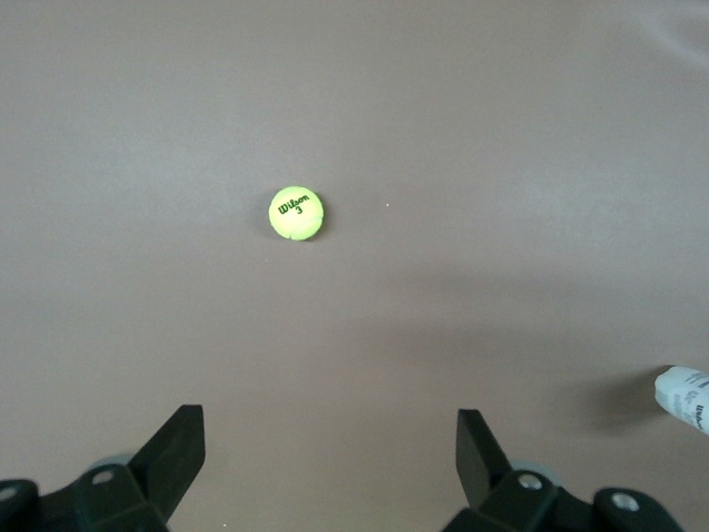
The distance from the fingertips to the tennis ball is 0.391 m.
